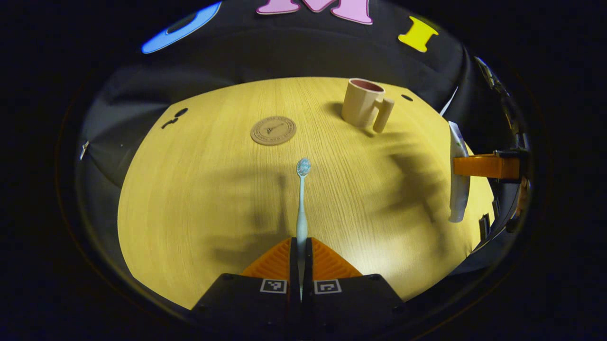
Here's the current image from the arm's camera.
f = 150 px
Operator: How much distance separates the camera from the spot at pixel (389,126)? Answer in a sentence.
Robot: That's 304 mm.
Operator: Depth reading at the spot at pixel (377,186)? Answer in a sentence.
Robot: The camera is 213 mm from the spot at pixel (377,186).
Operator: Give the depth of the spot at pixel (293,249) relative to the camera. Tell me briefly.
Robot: Approximately 110 mm.
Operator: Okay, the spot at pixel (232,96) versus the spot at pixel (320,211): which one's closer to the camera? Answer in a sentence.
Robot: That's the spot at pixel (320,211).
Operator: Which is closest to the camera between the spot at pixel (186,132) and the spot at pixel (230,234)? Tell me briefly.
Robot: Looks like the spot at pixel (230,234).
